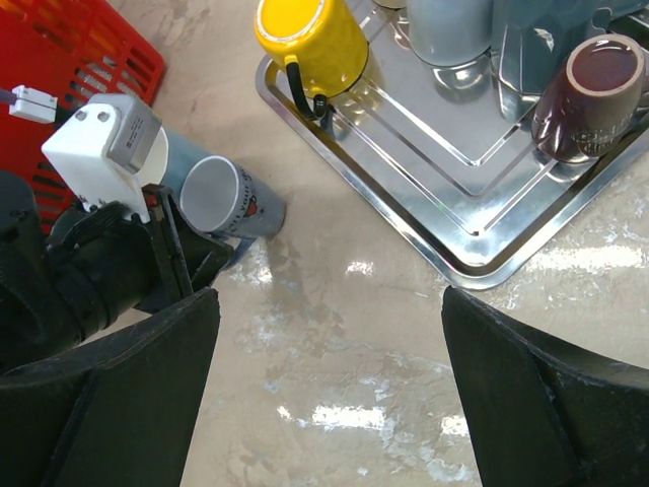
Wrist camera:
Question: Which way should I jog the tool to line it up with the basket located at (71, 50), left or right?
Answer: left

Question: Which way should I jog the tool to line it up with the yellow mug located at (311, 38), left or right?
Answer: left

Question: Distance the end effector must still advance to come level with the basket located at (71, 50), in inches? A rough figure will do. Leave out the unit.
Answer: 13

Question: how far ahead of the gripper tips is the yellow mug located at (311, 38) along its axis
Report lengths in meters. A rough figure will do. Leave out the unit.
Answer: 0.27

